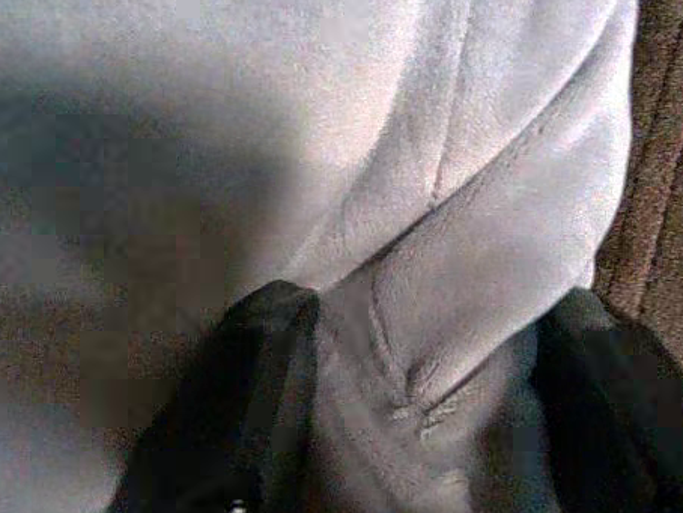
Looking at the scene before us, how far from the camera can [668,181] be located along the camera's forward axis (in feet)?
0.293

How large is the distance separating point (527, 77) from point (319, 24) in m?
0.030

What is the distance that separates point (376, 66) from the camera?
0.077 meters

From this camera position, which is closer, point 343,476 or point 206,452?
point 206,452

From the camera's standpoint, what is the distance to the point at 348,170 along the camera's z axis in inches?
3.28

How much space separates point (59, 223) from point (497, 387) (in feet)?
0.208

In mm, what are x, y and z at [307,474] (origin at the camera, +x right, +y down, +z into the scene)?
(-5, 33, 91)

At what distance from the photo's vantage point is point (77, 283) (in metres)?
0.081

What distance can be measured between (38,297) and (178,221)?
0.021 m

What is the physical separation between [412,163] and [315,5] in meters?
0.024

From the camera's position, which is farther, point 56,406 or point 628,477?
point 56,406

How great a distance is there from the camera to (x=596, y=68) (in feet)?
0.279

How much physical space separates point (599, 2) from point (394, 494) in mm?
76

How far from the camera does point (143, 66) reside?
71 millimetres

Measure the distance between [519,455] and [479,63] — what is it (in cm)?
5.5

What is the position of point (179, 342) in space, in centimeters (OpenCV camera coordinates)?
(-2.3, 1.2, 8.7)

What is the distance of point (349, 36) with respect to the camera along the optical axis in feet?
0.243

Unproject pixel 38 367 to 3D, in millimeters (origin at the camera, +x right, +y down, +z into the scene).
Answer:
(-41, 15, 83)

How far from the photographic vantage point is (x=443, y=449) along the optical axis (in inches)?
3.47

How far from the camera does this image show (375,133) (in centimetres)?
8.2

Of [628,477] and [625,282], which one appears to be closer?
[628,477]
